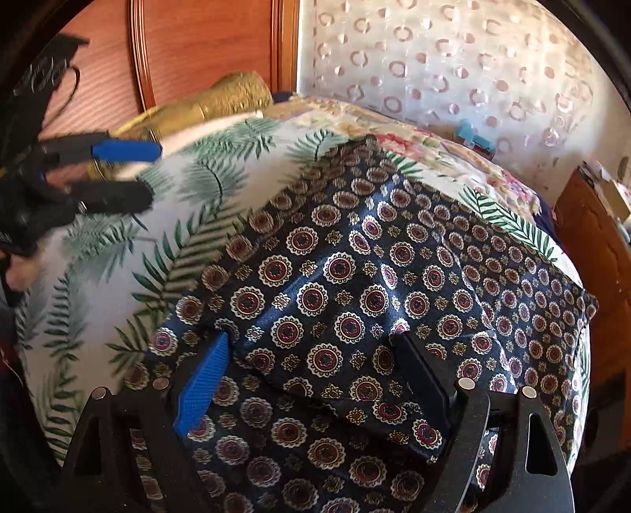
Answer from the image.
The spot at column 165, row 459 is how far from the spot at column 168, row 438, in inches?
0.3 inches
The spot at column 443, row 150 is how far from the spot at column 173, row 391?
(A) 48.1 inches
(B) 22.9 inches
(A) 48.1 inches
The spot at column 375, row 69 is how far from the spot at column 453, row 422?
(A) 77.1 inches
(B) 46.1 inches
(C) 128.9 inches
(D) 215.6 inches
(A) 77.1 inches
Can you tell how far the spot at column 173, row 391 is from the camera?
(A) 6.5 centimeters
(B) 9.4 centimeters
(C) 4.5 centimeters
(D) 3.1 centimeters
(A) 6.5 centimeters
